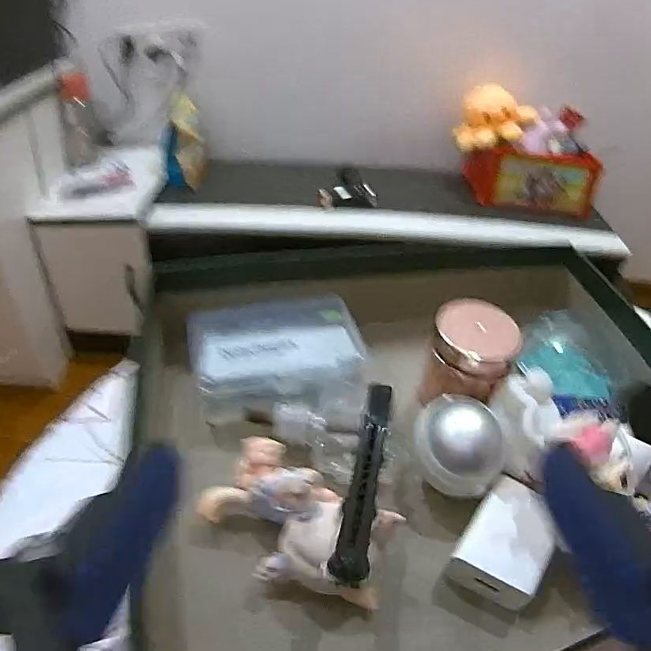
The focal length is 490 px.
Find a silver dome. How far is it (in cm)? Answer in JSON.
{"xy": [458, 442], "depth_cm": 20.5}
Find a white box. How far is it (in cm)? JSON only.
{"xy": [501, 545], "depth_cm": 17.9}
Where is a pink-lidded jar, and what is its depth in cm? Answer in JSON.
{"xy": [469, 348], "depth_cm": 22.9}
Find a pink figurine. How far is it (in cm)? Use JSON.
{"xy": [300, 515], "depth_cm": 17.2}
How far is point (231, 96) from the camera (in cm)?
118.5
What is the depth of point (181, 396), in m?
0.256
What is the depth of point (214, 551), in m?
0.190
